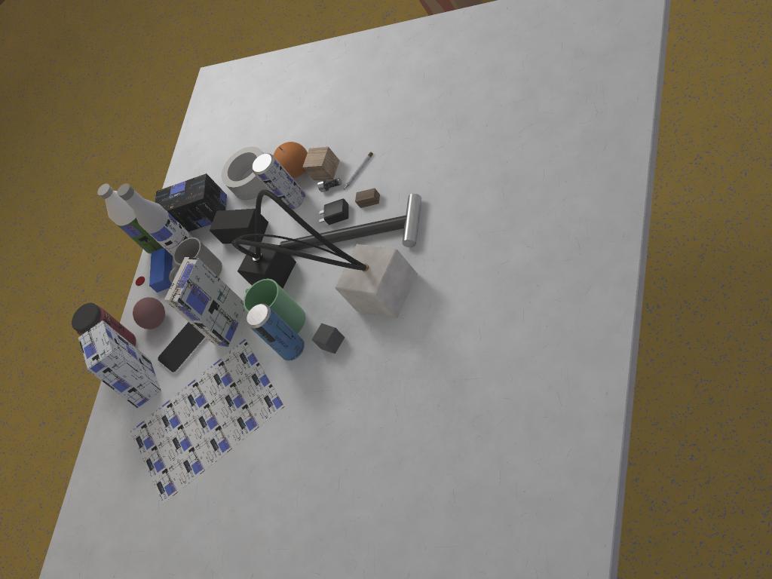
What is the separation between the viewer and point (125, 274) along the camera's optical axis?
4.334m

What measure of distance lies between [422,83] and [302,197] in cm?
35.0

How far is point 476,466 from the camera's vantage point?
2289mm

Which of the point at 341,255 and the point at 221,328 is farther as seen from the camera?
the point at 221,328

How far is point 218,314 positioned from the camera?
8.815 ft

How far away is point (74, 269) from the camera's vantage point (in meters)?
4.470

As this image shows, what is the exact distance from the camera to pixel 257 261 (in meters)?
2.709

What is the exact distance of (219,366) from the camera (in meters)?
2.701

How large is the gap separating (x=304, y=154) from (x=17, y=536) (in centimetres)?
172.0

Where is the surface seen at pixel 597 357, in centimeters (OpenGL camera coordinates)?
(35.6, -11.5, -229.1)

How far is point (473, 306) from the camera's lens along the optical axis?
8.124ft

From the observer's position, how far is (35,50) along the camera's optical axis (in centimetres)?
531.9

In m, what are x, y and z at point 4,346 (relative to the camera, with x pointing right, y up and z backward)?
(-1.238, -0.185, -4.427)

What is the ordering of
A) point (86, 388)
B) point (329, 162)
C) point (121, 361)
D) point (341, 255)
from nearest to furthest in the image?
1. point (341, 255)
2. point (121, 361)
3. point (329, 162)
4. point (86, 388)

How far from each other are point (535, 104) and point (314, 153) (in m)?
0.478

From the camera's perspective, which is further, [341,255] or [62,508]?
[62,508]

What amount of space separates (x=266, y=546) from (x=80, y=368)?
1.943 m
